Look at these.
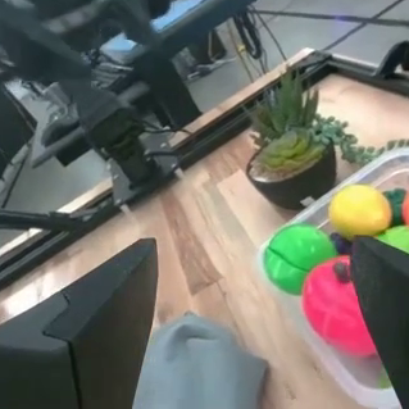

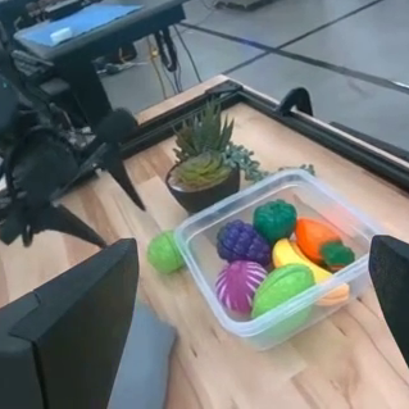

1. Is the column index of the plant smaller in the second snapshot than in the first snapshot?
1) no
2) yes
2)
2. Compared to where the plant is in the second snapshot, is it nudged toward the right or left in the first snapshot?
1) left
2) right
2)
